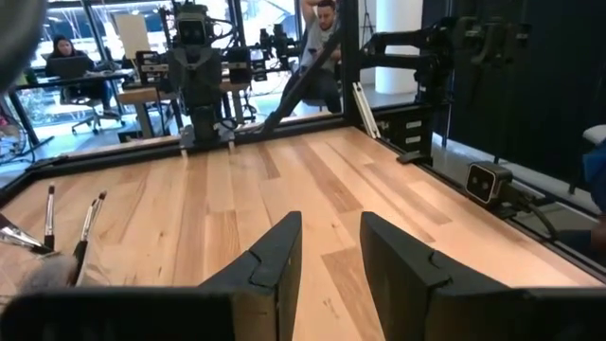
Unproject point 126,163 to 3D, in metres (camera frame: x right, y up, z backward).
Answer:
(-0.409, 0.024, -0.699)

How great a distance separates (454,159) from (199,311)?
2.741 meters

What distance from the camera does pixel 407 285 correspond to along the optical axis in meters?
0.069

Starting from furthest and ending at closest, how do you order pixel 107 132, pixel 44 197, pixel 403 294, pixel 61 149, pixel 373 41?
pixel 107 132, pixel 61 149, pixel 373 41, pixel 44 197, pixel 403 294

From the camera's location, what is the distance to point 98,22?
128.04 inches

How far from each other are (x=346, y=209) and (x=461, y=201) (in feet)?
0.537

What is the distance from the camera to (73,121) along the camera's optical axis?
3594 mm

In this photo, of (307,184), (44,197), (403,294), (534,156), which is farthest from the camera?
(534,156)

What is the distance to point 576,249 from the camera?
1.086 ft

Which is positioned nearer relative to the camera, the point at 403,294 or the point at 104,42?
the point at 403,294

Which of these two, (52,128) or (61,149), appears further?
(52,128)

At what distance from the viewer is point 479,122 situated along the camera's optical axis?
8.142ft

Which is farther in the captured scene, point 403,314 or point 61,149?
point 61,149

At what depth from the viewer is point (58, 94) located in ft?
11.225

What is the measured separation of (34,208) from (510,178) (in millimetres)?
758

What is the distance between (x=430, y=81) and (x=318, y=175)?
1.536ft

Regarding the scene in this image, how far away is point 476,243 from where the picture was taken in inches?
13.81

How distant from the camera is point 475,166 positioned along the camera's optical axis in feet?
1.364

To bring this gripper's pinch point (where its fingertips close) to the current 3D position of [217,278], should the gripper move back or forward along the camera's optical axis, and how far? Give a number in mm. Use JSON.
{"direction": "back", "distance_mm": 48}

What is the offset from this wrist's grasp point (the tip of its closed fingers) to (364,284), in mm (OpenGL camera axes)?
(50, -95, -205)

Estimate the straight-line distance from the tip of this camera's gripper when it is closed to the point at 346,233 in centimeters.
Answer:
29.2

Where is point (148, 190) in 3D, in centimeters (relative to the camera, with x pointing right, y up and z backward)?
(-28.9, -3.2, -56.3)

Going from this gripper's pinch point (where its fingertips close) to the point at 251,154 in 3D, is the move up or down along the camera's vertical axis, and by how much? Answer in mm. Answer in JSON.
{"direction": "up", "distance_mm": 61}

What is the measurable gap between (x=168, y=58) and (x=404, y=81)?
3476 millimetres

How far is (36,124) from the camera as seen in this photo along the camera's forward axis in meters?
3.448

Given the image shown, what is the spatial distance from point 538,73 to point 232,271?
2536 mm

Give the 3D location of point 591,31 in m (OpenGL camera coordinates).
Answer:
(1.570, 0.779, -1.671)
